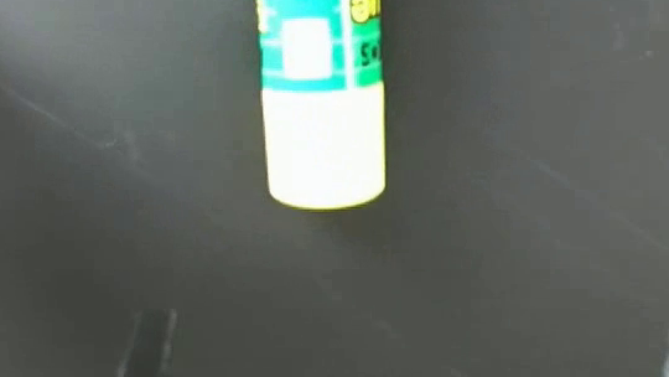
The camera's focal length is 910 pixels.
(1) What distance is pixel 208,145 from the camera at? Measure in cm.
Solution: ~25.6 cm
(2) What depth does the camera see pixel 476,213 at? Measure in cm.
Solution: ~26.5 cm
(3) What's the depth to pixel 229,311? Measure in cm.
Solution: ~27.0 cm
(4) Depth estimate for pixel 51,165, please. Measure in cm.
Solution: ~25.6 cm
